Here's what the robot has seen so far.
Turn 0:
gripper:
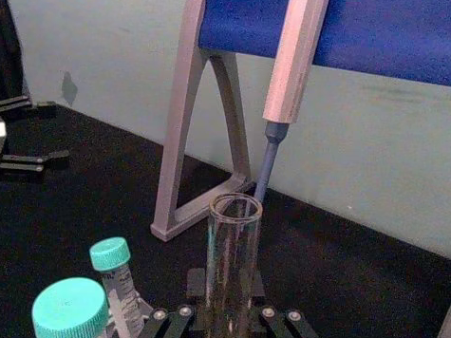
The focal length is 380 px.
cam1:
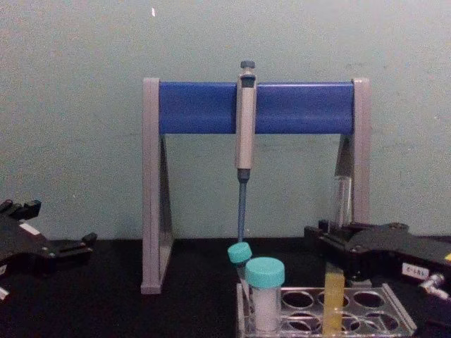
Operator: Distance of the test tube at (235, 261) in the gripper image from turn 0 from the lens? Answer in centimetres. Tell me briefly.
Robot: 12.2 centimetres from the camera.
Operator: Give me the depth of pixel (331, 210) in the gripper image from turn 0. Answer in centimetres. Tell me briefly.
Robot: Looks like 47.9 centimetres.
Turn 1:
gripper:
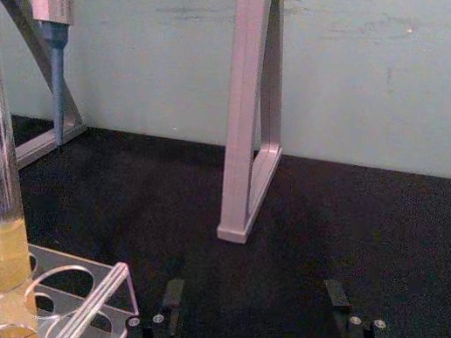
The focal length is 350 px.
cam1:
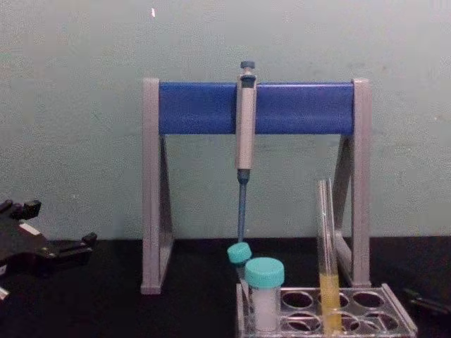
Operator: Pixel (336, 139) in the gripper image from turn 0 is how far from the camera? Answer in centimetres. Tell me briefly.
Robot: About 44.0 centimetres from the camera.
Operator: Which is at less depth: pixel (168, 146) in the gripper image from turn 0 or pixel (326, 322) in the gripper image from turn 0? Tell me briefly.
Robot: Pixel (326, 322) in the gripper image from turn 0 sits closer.
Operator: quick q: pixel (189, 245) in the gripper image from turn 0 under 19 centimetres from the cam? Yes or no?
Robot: No.
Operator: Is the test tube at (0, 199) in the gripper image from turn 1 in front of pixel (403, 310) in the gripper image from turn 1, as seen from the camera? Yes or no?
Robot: Yes.
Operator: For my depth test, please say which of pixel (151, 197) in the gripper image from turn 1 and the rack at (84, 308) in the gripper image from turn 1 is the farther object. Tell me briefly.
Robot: I'd go with pixel (151, 197) in the gripper image from turn 1.
